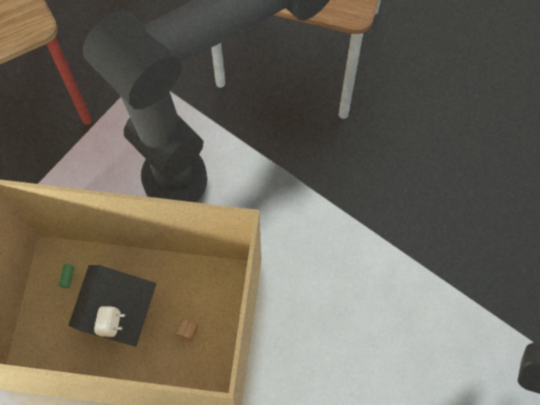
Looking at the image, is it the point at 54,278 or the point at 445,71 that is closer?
the point at 54,278

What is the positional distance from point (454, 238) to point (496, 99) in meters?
0.465

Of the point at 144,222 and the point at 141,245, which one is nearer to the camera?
the point at 144,222

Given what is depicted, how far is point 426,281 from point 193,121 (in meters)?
0.489

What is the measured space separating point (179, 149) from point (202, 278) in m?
0.237

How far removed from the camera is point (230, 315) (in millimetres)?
1274

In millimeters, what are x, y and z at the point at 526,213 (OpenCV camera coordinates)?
(716, 29, 2226)

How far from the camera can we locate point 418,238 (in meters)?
2.199

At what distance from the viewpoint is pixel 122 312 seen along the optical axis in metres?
1.166

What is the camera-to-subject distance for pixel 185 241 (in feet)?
4.128

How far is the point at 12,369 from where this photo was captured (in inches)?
40.40

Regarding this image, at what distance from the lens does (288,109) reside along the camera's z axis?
7.724 feet

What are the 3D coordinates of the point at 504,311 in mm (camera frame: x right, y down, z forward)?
(625, 291, 2119)

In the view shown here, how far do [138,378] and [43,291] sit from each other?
21.5 centimetres

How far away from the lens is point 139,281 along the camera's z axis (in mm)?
1179

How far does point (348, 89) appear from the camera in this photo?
7.168ft

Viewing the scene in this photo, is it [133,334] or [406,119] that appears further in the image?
[406,119]
